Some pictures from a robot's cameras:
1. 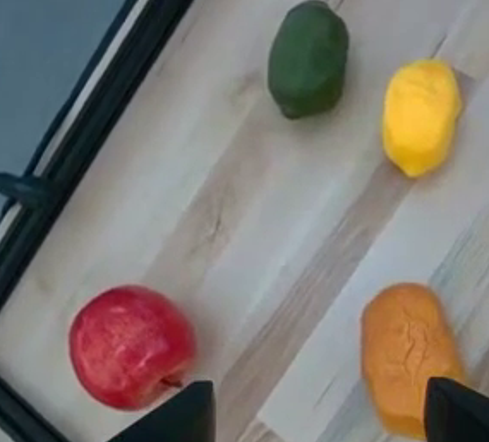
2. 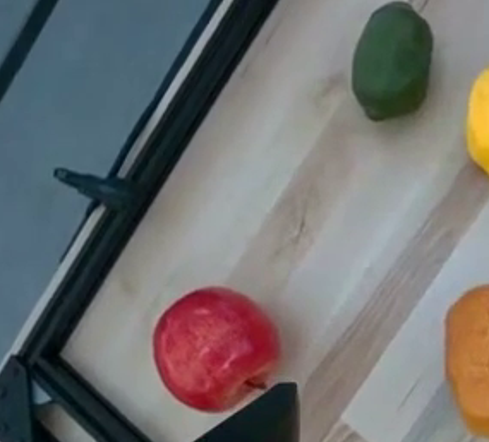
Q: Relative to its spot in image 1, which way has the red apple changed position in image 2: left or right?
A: right
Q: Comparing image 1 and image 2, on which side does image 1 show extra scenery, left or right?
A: right
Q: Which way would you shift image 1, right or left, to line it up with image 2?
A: right
